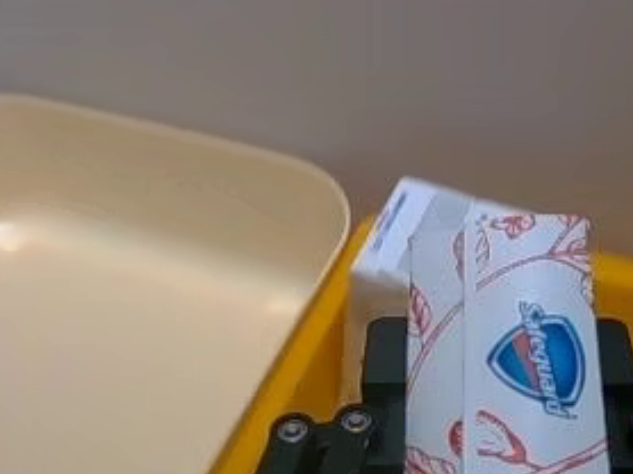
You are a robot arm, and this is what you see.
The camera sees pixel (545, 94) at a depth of 36.2 cm.
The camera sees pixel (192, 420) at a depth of 42.2 cm.
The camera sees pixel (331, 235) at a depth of 43.1 cm.
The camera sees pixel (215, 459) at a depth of 31.0 cm.
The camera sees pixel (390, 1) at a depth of 36.6 cm.
